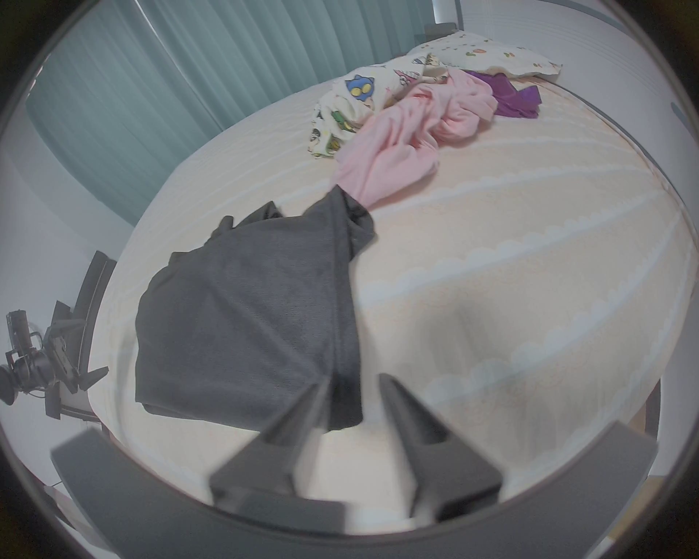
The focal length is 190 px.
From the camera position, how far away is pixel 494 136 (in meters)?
0.184

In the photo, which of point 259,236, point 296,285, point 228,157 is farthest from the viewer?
point 228,157

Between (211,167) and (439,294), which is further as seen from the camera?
(211,167)

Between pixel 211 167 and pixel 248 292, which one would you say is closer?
pixel 248 292

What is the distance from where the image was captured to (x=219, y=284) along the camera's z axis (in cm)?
17.9

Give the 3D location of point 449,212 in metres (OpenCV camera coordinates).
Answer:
(0.089, -0.060, 0.151)

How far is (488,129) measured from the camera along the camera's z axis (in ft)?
0.638

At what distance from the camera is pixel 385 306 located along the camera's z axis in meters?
0.131

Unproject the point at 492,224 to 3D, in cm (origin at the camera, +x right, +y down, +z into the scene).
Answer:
(12.1, -4.7, 13.4)

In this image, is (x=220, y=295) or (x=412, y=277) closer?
(x=412, y=277)

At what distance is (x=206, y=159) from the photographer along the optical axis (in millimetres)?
550

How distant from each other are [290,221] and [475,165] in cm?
21.7

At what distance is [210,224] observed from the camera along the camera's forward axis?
26.4 centimetres

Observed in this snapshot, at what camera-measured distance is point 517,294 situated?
106mm

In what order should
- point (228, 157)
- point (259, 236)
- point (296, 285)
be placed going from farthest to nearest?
1. point (228, 157)
2. point (259, 236)
3. point (296, 285)

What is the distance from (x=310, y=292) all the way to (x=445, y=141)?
0.253 meters

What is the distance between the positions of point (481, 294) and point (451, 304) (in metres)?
0.023

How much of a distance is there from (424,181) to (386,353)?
16.9cm

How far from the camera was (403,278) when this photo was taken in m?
0.137

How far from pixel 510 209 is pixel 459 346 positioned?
5.34 inches

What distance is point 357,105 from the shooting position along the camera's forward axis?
178 millimetres

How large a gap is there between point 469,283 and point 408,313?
0.049 m

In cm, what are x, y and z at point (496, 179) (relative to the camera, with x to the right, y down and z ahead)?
(15.4, -10.5, 15.2)
